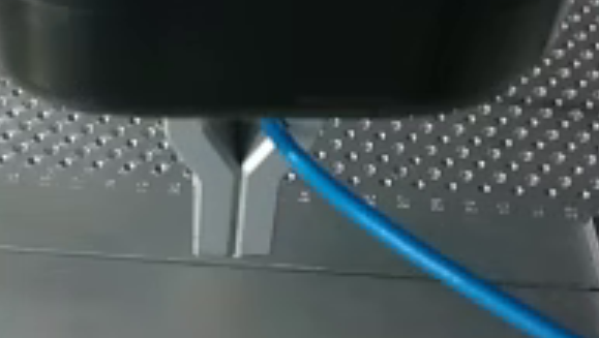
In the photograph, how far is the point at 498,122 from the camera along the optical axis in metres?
0.644

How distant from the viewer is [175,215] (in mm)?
557

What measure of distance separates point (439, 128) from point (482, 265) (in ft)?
0.356

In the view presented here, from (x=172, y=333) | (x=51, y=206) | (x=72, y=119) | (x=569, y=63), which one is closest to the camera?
(x=172, y=333)

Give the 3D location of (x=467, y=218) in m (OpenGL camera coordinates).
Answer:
(0.099, -0.030, -0.586)

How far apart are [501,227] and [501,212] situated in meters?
0.013

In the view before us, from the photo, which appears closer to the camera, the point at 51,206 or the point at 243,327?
the point at 243,327

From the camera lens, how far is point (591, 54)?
2.304 feet

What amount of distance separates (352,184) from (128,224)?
14.1 centimetres

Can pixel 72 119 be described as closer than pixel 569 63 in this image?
Yes

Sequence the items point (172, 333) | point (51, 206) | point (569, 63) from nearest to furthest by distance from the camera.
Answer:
1. point (172, 333)
2. point (51, 206)
3. point (569, 63)

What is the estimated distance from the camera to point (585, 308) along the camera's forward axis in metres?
0.553

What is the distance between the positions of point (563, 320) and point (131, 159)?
0.266 meters

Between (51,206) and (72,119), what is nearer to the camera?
(51,206)

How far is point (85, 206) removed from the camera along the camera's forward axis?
1.814ft

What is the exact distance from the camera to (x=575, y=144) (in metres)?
0.640

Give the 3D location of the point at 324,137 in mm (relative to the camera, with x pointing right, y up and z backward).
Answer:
(16, 20, -617)

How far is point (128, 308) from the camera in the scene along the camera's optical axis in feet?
1.673

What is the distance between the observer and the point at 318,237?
1.840ft

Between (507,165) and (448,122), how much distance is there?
0.158 ft

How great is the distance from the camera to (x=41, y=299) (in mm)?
506

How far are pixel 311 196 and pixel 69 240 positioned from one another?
0.149 m

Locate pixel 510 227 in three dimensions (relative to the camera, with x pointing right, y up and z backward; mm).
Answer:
(124, -35, -585)
